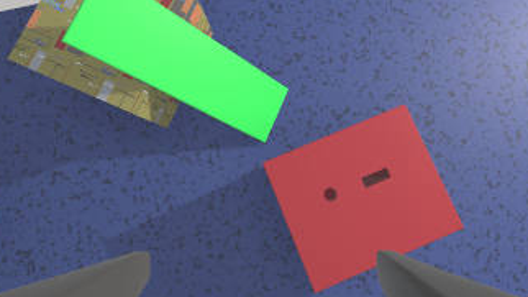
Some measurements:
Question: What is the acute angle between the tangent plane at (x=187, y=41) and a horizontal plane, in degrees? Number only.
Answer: 41

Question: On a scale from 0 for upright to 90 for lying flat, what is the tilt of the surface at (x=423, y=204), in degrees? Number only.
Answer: 90

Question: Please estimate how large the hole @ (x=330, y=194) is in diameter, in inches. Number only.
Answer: 0.3

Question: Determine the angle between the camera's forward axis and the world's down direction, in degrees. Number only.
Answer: 5

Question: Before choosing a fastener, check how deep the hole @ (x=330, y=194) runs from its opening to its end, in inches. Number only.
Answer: 0.5

